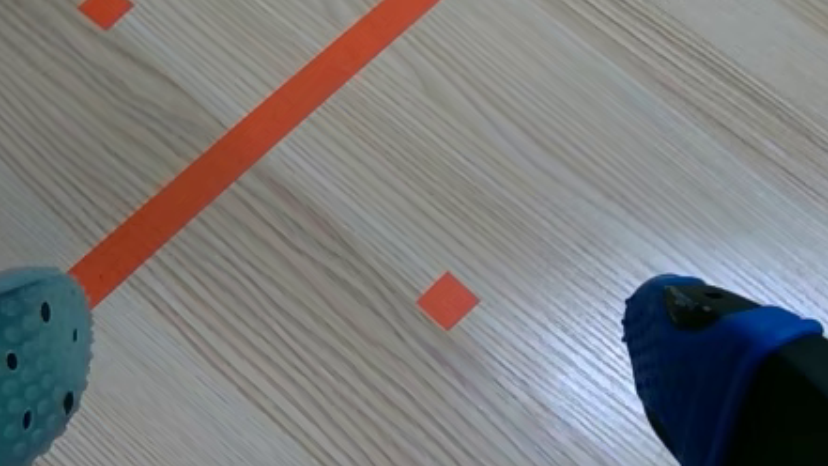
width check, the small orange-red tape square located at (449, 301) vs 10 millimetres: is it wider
yes
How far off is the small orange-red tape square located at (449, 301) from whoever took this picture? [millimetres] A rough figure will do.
315 millimetres
